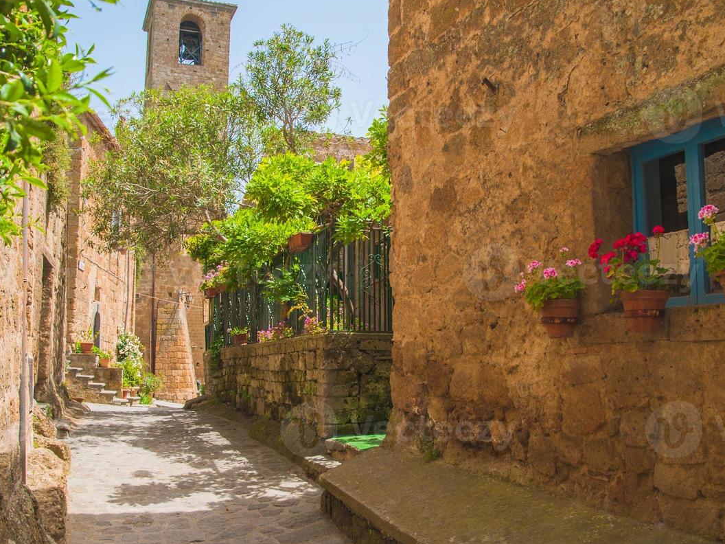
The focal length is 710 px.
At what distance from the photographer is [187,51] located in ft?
105

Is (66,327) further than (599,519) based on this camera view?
Yes

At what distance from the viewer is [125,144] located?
1434 centimetres

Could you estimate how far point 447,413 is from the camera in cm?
464

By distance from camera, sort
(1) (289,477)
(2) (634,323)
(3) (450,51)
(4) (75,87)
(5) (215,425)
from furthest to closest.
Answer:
(5) (215,425) → (1) (289,477) → (3) (450,51) → (2) (634,323) → (4) (75,87)

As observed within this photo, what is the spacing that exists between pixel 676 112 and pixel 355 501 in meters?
2.88

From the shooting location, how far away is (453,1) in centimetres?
484

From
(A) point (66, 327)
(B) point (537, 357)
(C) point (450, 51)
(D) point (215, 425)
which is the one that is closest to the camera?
(B) point (537, 357)

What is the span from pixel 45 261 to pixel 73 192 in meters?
4.54

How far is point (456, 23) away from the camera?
4.78 m

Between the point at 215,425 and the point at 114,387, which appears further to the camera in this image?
the point at 114,387

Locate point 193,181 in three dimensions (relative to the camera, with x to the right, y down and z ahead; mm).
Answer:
(-3230, -1718, 13617)

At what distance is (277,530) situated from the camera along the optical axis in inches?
202

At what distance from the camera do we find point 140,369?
1849 cm

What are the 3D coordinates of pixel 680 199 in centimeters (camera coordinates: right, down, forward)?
(300, -68, 679)

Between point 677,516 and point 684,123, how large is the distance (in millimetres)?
1673

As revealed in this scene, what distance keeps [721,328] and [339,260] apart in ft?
19.2

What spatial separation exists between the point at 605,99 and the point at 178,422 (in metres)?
9.33

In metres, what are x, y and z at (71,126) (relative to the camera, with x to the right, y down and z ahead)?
(-0.50, -0.25, 1.23)

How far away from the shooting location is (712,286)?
3056mm

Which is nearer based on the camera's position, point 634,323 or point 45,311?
point 634,323

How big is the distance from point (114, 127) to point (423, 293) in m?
11.9

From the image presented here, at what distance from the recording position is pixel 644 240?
10.2ft
